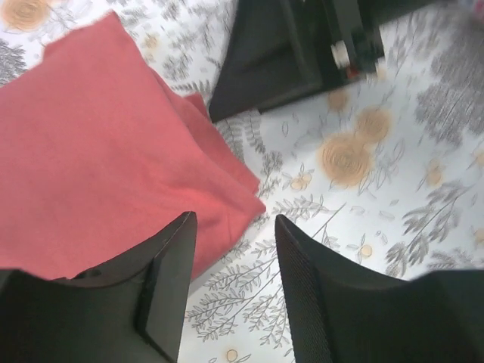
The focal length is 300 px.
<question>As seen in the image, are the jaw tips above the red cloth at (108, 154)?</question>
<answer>no</answer>
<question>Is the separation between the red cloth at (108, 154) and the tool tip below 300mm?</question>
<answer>yes</answer>
